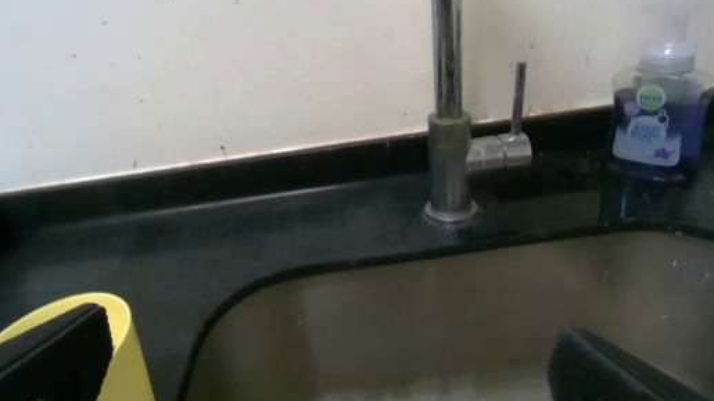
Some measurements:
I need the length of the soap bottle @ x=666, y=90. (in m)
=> Around 0.130 m long.
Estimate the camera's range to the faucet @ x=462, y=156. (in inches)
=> Estimated at 15.8 in.
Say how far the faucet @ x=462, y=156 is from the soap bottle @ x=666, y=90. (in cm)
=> Around 20.0 cm.
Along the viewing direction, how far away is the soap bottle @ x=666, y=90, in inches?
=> Roughly 16.2 in from the viewpoint.
